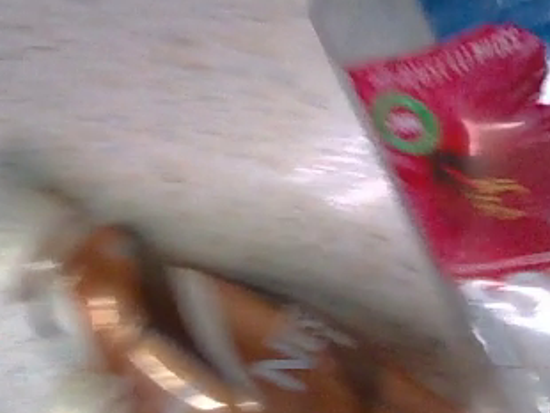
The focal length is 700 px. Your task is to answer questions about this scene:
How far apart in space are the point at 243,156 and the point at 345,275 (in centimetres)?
4.9

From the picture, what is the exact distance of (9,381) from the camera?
0.918ft

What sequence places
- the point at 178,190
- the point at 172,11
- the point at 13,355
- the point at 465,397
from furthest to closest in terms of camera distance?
the point at 13,355 → the point at 465,397 → the point at 178,190 → the point at 172,11

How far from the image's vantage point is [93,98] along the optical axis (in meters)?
0.196

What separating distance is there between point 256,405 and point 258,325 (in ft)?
0.072

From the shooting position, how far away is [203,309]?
0.202m

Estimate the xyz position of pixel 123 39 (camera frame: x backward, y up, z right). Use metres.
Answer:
(-0.184, 0.046, -0.041)

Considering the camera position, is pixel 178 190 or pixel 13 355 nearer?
pixel 178 190

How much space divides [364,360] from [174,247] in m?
0.067

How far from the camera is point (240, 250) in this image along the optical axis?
8.57 inches

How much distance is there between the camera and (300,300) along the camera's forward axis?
0.225 meters

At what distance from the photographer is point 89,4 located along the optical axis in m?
0.179

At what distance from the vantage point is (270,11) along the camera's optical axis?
0.565ft

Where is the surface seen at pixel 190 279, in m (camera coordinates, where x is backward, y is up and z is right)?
(-0.209, -0.021, -0.026)

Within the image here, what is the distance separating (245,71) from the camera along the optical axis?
183 millimetres

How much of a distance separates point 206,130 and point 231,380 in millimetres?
69

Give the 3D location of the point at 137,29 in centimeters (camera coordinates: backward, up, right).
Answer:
(-18.1, 4.8, -3.7)

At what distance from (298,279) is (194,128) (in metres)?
0.059

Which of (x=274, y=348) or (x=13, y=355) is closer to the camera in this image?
(x=274, y=348)

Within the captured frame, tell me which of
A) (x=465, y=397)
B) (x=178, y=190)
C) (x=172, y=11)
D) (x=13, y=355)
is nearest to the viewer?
(x=172, y=11)

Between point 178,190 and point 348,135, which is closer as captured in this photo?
point 348,135

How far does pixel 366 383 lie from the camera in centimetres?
19.4
